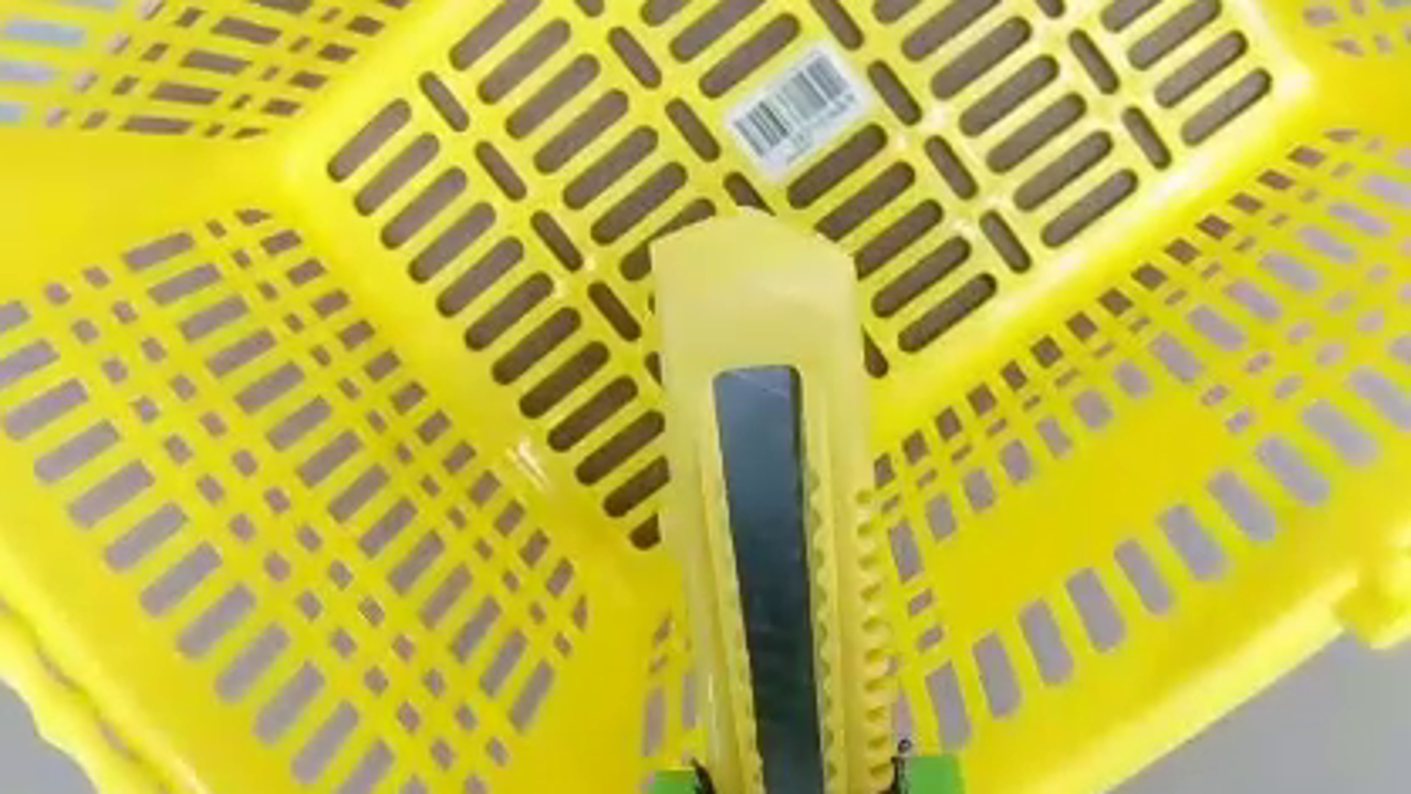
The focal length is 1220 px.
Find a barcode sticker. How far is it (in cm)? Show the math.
Position in the image: (811, 99)
Opposite edges: (751, 151), (849, 74)
Apparent size = sqrt((849 - 751)^2 + (151 - 74)^2) = 125 px
Real size ≈ 3.7 cm
Distance from the camera = focal length * real size / apparent size = 1220 * 3.7 / 125 = 36.1 cm
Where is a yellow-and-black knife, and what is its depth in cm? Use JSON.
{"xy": [771, 528], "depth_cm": 12.7}
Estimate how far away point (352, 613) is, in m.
0.290
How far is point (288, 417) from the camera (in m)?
0.307
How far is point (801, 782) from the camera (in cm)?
13.5
